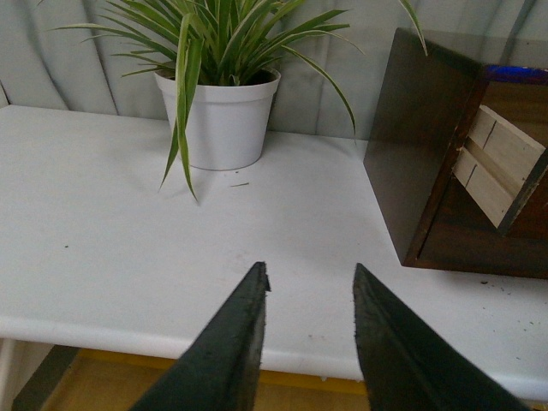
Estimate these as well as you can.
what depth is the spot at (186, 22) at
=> It's roughly 367 mm from the lens.
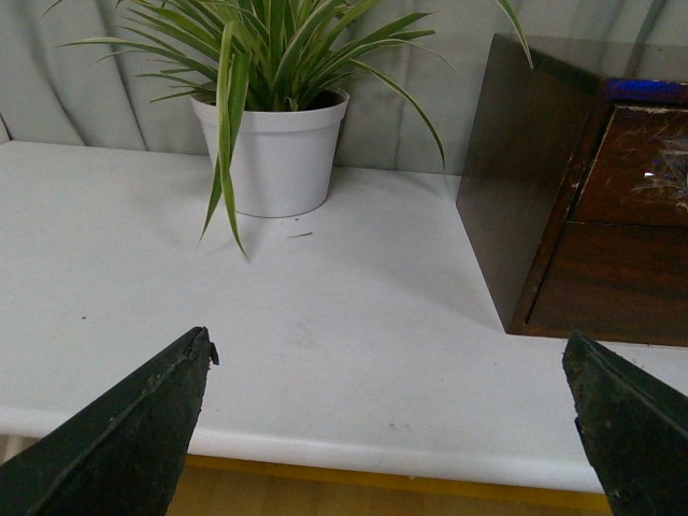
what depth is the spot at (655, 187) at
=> It's roughly 282 mm from the lens.
